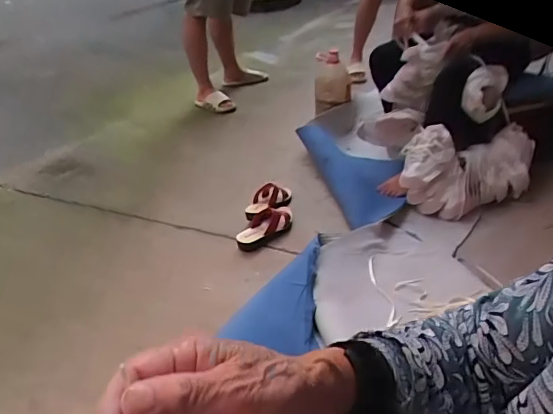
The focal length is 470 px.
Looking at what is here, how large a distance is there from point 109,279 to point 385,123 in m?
1.105

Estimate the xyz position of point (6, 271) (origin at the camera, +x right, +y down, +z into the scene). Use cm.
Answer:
(-90.5, 21.8, 156.2)

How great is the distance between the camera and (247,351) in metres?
0.257

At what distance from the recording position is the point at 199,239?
1.516m

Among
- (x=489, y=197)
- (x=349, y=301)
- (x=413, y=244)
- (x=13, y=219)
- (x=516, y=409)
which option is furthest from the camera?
(x=13, y=219)

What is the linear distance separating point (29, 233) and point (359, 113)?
4.795 feet

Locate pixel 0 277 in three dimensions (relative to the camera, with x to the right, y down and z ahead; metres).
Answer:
(-0.917, 0.235, 1.550)

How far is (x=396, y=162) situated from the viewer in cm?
182.6

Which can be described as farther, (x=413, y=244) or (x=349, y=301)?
(x=413, y=244)

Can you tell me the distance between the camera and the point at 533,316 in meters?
0.325

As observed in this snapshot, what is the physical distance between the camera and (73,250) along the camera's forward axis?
159.2 cm

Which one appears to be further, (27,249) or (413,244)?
(27,249)

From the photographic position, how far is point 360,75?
2.703 m

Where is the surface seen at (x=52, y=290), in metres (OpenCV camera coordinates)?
(-0.729, 0.272, 1.516)

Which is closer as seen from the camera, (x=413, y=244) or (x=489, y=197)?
(x=413, y=244)

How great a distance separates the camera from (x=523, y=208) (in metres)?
1.524

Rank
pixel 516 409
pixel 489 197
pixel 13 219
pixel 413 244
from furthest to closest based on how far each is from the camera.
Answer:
pixel 13 219 > pixel 489 197 > pixel 413 244 > pixel 516 409

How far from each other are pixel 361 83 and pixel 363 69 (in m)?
0.082

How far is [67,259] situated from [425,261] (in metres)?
1.153

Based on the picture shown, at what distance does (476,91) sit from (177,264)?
1.101 metres

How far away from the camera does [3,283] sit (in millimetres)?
1541

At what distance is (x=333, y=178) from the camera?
1.738 m

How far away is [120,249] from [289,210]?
1.921 ft
